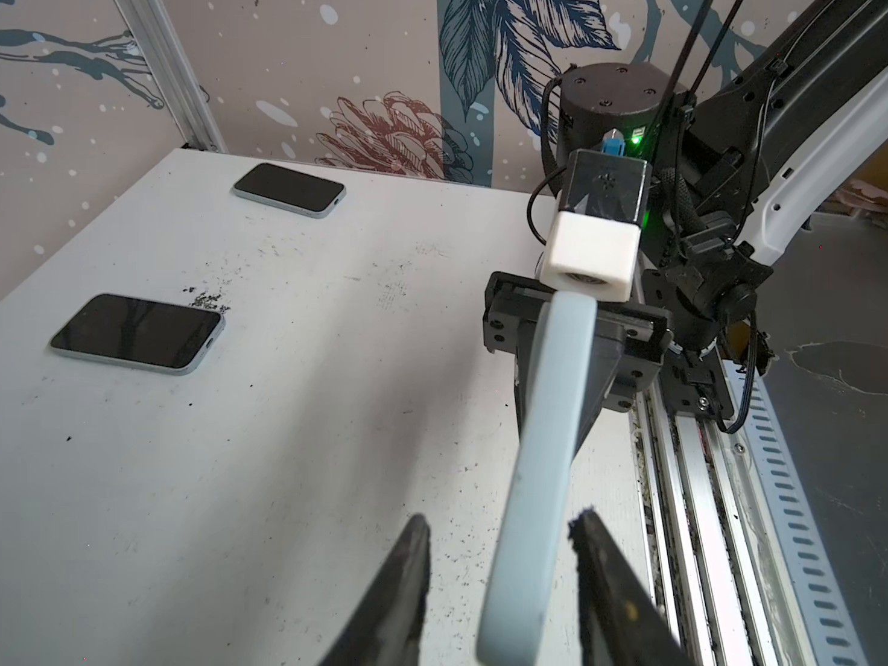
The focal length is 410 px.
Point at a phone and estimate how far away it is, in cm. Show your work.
Position in the image: (123, 330)
Endpoints: (68, 321), (210, 345)
Span in pixels = √((210 − 68)² + (345 − 321)²) = 144 px
Actual span ≈ 15.3 cm
Depth = focal length × actual span ÷ span in pixels = 410 × 15.3 ÷ 144 = 43.6 cm
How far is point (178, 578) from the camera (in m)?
0.311
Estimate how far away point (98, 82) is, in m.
0.549
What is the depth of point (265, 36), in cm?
59.2
